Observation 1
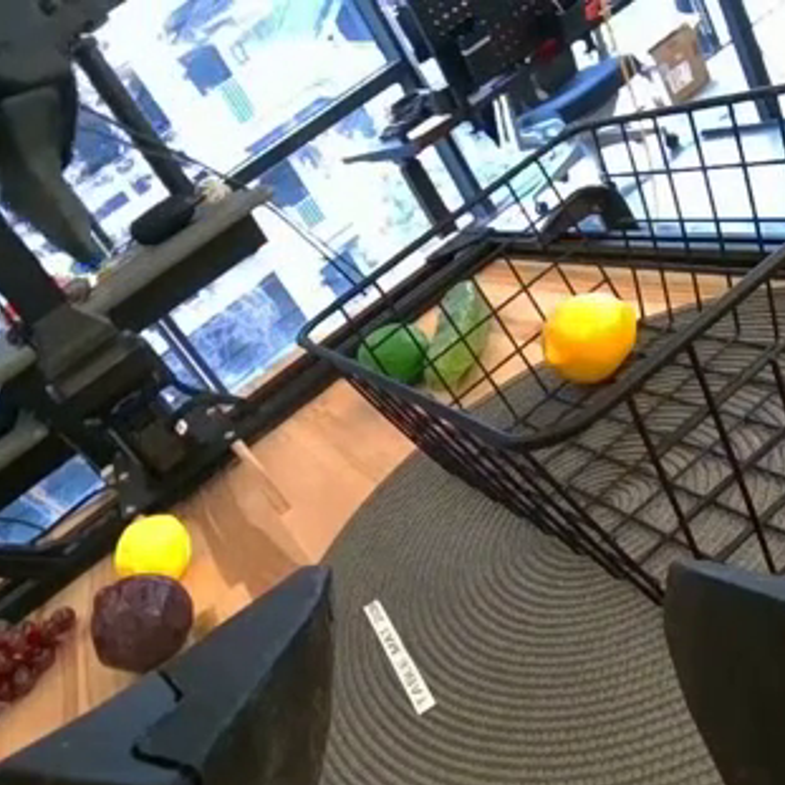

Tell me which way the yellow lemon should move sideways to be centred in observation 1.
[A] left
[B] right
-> A
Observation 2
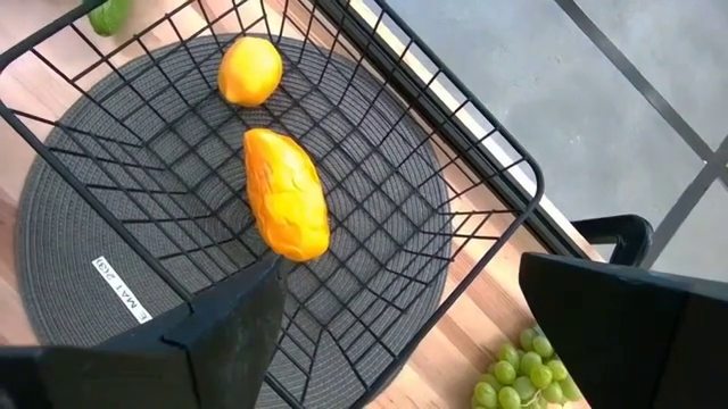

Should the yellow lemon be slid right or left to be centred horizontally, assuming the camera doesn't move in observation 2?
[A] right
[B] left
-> A
